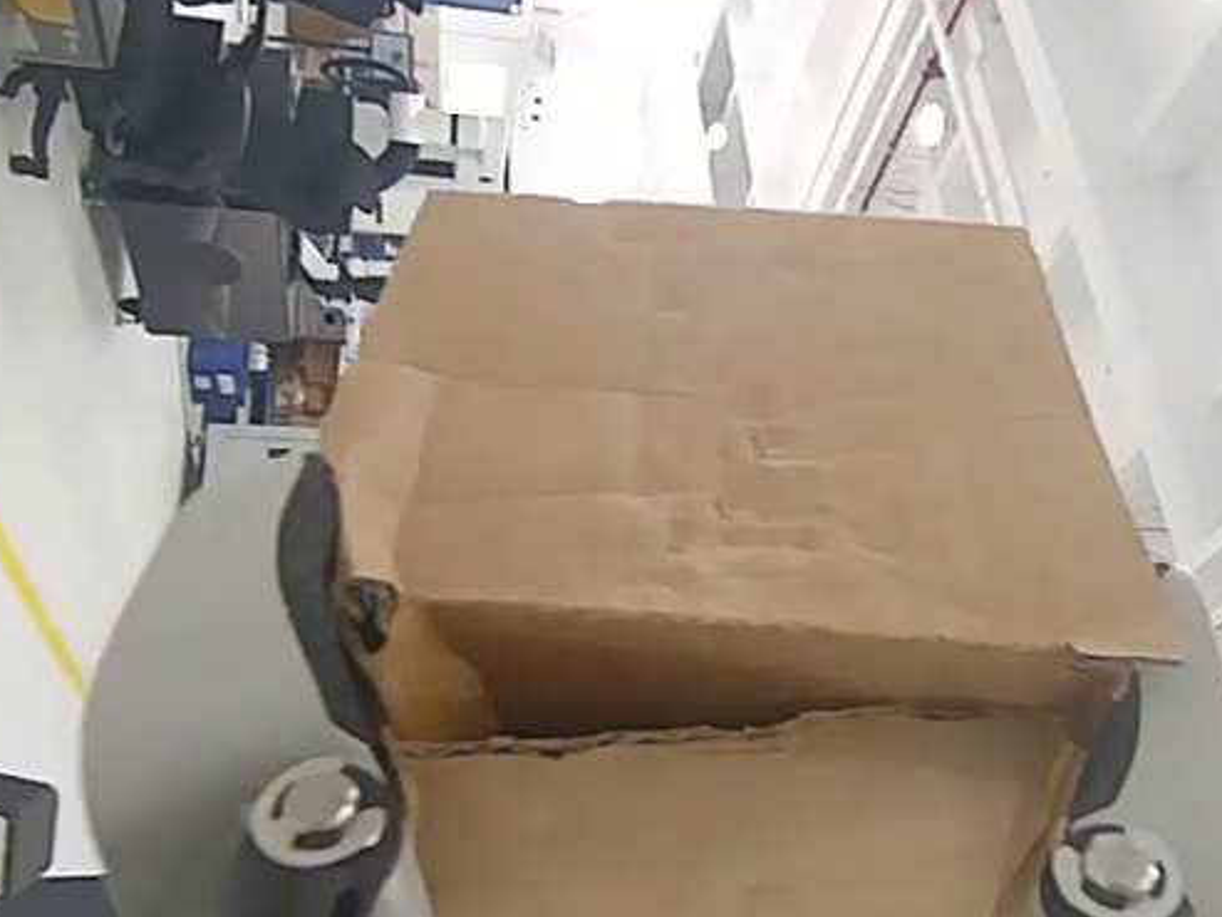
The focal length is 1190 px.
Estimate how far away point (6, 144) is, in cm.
335.7
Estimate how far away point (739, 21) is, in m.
8.282
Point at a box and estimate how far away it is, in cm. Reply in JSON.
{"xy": [749, 593], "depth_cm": 10.2}
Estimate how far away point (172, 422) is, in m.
5.913
